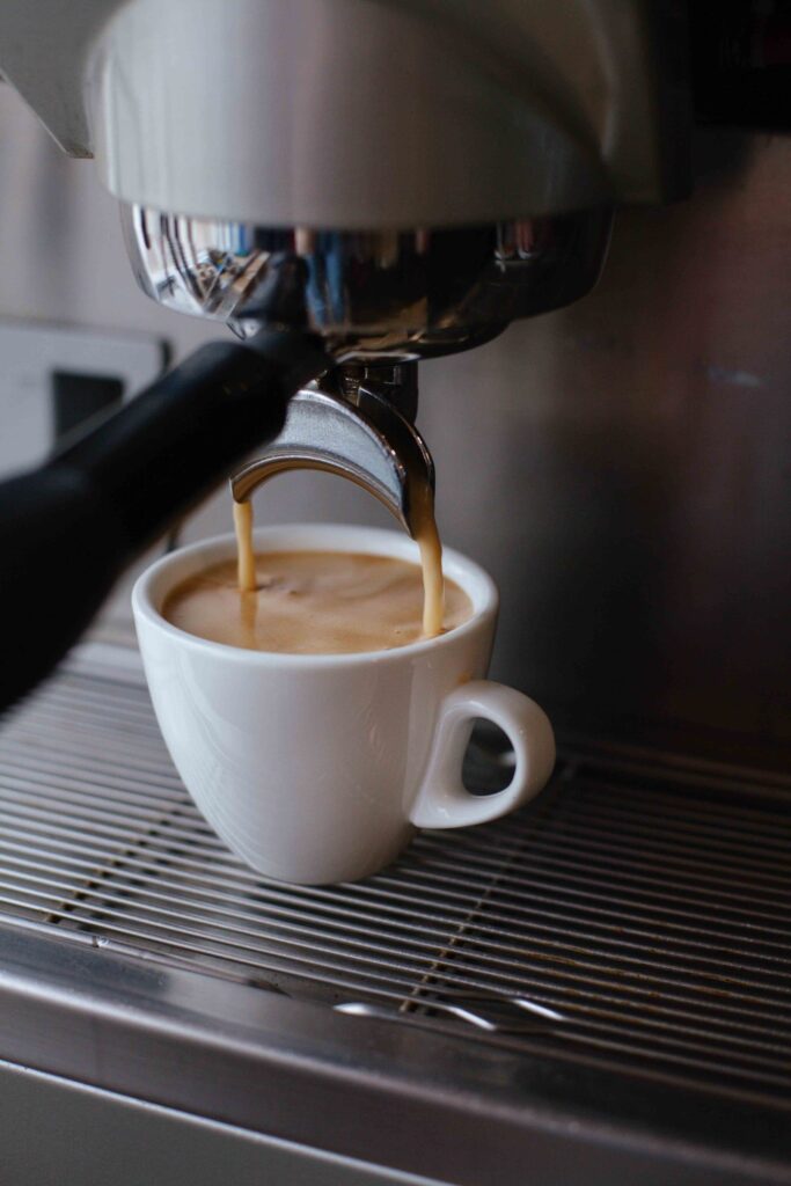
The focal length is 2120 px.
Give me the range from the camera to the white espresso cup. Tell me briefly.
Answer: That's 433 mm.
What's the span of the cup rim along its longest direction? Tell me briefly.
Answer: 81 mm or so.
What's the cup handle at (453,746)'s width? Tell me briefly.
Answer: The cup handle at (453,746): about 25 mm.
